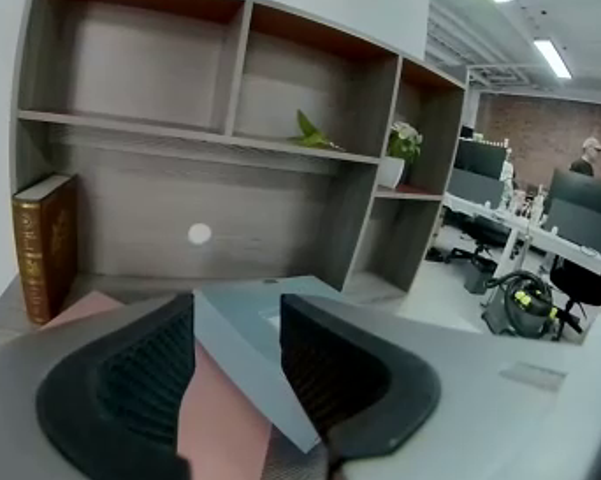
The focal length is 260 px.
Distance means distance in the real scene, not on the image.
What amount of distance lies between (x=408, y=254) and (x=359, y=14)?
2.048ft

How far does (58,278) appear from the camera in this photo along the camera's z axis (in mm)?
340

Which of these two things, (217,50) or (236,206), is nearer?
(217,50)

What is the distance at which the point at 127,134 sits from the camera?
0.366m

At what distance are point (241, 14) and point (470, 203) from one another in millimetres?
2624

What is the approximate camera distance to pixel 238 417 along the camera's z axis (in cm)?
29.1

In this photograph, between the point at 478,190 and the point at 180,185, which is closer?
the point at 180,185

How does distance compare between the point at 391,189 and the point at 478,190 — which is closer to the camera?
the point at 391,189

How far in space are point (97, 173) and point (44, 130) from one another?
0.123 m

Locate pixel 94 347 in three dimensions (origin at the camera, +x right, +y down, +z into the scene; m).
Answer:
(-0.049, 0.030, 0.054)

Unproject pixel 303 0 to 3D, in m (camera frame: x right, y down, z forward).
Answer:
(0.033, -0.478, 0.409)

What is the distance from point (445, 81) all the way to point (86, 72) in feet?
2.460

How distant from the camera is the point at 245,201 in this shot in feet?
1.818

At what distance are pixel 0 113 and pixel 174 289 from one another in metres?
0.494

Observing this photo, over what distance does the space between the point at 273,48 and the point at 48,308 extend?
24.41 inches

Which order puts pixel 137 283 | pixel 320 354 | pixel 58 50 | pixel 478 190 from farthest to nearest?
pixel 478 190
pixel 137 283
pixel 58 50
pixel 320 354

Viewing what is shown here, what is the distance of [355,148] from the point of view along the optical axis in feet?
1.832

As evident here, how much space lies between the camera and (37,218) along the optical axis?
0.247m

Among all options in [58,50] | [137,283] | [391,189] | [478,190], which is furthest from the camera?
[478,190]

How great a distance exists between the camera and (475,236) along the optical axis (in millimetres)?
2752

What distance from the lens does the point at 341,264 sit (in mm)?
618

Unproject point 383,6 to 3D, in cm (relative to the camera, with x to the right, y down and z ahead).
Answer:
(24.2, -54.6, 49.8)

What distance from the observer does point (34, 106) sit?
0.224m
